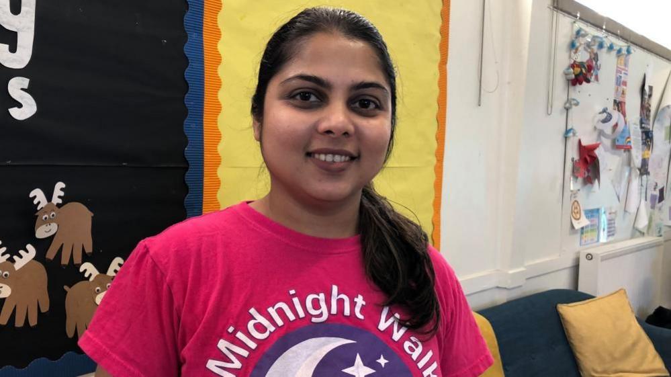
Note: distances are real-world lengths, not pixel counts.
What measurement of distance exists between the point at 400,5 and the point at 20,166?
4.18ft

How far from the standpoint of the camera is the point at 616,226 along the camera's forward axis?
292 cm

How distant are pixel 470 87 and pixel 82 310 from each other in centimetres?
167

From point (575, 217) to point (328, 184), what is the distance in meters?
2.31

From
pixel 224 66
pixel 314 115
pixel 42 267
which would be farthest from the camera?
pixel 224 66

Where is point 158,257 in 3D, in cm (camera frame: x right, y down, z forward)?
(-24, 9, 61)

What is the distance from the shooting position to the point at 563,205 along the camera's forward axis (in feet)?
8.00

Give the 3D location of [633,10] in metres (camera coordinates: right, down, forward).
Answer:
(1.86, -1.11, 2.75)

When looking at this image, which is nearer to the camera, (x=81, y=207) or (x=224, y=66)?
(x=81, y=207)

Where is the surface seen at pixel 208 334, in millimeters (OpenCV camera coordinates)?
(-174, 201, 606)

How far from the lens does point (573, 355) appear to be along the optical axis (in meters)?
2.03

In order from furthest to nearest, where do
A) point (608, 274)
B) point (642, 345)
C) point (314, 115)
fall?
point (608, 274), point (642, 345), point (314, 115)

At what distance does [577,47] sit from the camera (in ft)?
7.65

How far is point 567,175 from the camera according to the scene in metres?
2.43

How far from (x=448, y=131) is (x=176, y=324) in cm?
150

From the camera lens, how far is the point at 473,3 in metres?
1.93

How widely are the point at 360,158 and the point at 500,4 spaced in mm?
1727

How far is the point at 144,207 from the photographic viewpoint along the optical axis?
109 cm

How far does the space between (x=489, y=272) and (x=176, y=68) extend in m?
1.64

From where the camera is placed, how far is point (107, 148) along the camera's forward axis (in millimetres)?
1029

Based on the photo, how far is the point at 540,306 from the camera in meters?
2.06

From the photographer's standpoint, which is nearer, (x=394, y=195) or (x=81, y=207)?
(x=81, y=207)

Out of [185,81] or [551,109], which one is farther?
[551,109]
